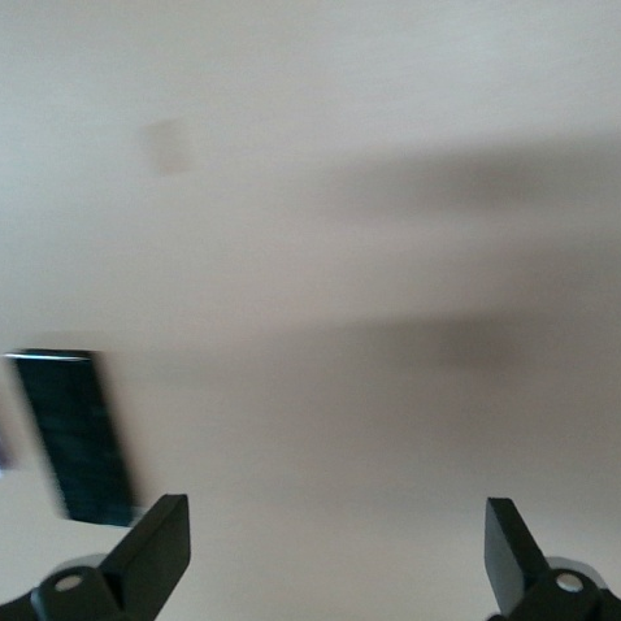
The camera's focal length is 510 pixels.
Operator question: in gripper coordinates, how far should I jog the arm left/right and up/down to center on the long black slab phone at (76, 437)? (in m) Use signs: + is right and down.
[-0.225, 0.054]
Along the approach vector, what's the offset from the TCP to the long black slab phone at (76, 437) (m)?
0.230
